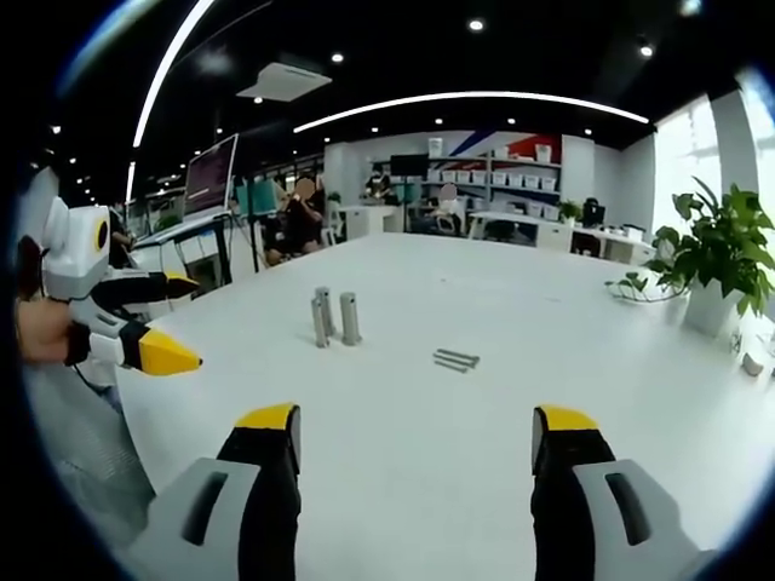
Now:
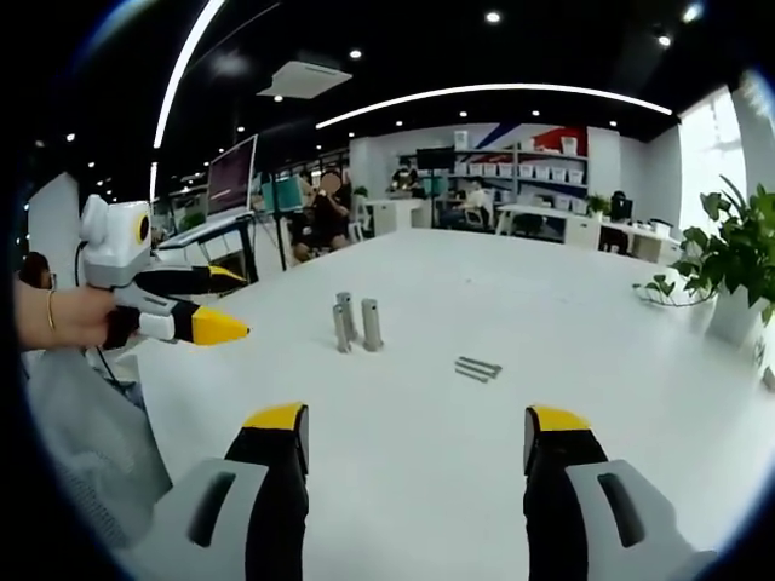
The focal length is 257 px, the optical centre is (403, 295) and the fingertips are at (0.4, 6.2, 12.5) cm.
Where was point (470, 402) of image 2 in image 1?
[452, 393]
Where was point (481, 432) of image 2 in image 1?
[465, 421]
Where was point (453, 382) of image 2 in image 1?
[434, 374]
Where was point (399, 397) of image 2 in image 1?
[381, 389]
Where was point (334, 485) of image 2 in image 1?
[324, 483]
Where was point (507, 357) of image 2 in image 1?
[485, 350]
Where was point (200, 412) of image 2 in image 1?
[182, 414]
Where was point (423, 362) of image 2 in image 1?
[402, 355]
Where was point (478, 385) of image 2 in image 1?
[458, 376]
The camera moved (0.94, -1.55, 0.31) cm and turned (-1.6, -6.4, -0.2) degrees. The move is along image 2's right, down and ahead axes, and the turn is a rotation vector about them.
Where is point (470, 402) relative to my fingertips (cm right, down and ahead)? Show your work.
Match in image 1: (452, 393)
Lens distortion: too large to triangulate
Depth ~ 23.5 cm
Right of the camera ~ 6.6 cm
Down from the camera ~ 10.7 cm
Offset = (right, down, depth) - fingertips = (6.6, 10.7, 23.5) - (0.4, 6.2, 12.5) = (6.2, 4.5, 11.0) cm
Between the fingers? no
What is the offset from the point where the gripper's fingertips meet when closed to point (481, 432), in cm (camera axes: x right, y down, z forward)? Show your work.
Match in image 1: (465, 421)
Lens distortion: too large to triangulate
Depth ~ 19.9 cm
Right of the camera ~ 6.9 cm
Down from the camera ~ 12.3 cm
Offset = (right, down, depth) - fingertips = (6.9, 12.3, 19.9) - (0.4, 6.2, 12.5) = (6.5, 6.1, 7.4) cm
Between the fingers? no
